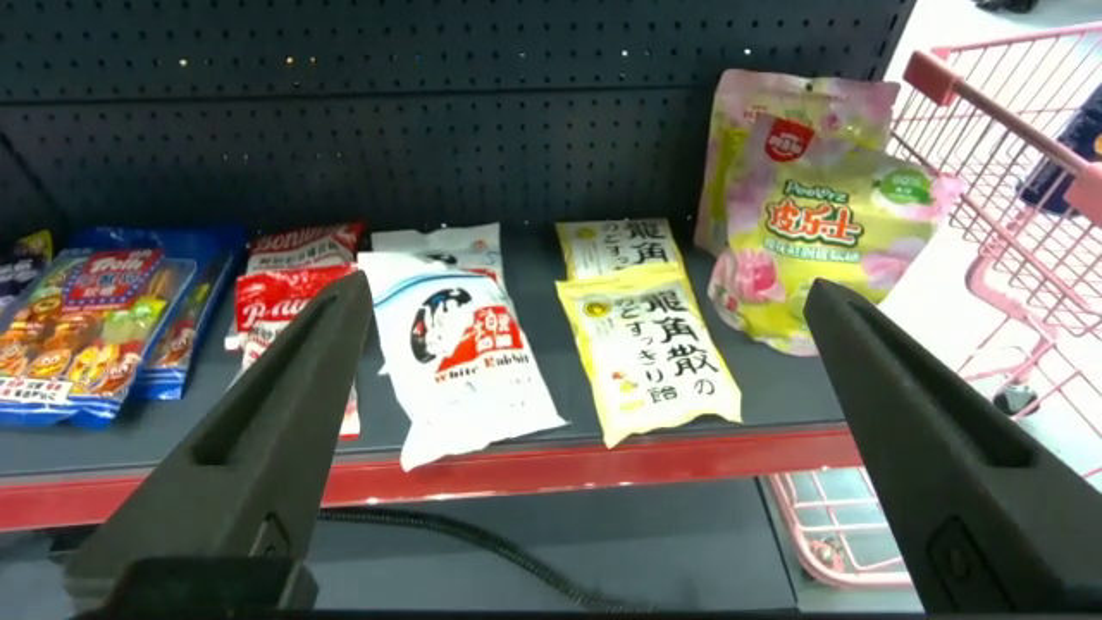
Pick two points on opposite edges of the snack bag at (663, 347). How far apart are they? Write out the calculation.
Real size ≈ 11.7 cm
Endpoints: (586, 371), (706, 334)
Apparent size = √((706 - 586)² + (371 - 334)²) = 126 px
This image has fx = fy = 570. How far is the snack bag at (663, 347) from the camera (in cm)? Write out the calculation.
Depth = focal length · real size / apparent size = 570 · 11.7 / 126 = 52.9 cm
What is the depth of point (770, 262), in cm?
50.1
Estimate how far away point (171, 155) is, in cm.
56.0
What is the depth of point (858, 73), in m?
0.552
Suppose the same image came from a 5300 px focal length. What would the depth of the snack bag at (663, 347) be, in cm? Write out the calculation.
Depth = focal length · real size / apparent size = 5300 · 11.7 / 126 = 492.1 cm
